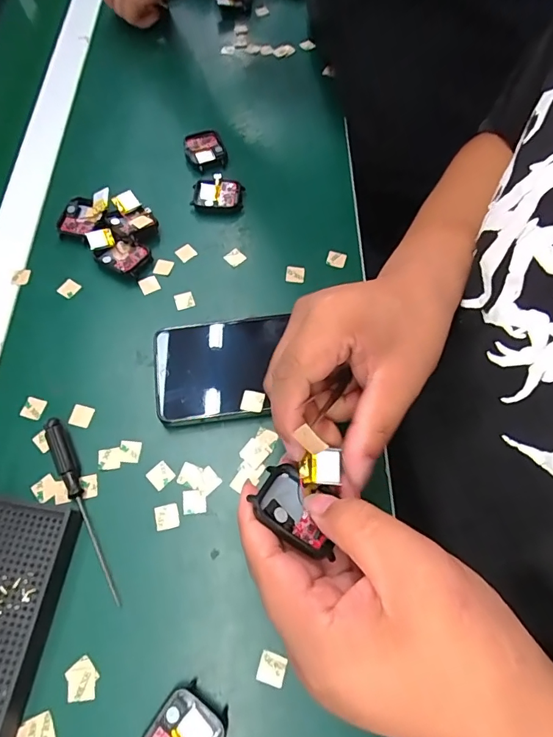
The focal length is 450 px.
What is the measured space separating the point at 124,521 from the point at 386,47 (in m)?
0.47

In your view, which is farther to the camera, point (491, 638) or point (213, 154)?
point (213, 154)

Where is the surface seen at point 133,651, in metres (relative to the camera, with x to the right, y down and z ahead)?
(-0.088, 0.172, 0.278)

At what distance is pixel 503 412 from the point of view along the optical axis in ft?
0.84

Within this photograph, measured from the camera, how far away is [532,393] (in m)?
0.24

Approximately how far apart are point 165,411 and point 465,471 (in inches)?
7.92

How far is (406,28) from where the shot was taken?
0.40 m

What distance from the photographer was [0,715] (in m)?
0.25

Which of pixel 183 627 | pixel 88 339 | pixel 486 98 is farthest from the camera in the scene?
pixel 486 98

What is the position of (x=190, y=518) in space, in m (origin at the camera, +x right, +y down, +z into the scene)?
(-0.059, 0.101, 0.308)

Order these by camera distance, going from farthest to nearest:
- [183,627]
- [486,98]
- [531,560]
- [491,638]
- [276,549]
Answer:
1. [486,98]
2. [183,627]
3. [531,560]
4. [276,549]
5. [491,638]

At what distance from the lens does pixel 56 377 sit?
347 millimetres

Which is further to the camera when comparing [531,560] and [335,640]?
[531,560]

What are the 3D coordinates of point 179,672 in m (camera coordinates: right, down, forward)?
(-0.058, 0.181, 0.274)

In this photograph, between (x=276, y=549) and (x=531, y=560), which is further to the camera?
(x=531, y=560)

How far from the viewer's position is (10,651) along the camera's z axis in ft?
0.85

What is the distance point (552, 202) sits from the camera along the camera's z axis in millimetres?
224

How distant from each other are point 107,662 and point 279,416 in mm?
190

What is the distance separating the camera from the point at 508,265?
25.0 cm

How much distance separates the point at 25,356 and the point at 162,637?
0.758 feet

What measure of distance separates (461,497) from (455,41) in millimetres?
382

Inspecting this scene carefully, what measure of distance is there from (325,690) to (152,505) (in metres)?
0.17

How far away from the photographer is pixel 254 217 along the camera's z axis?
1.388 ft
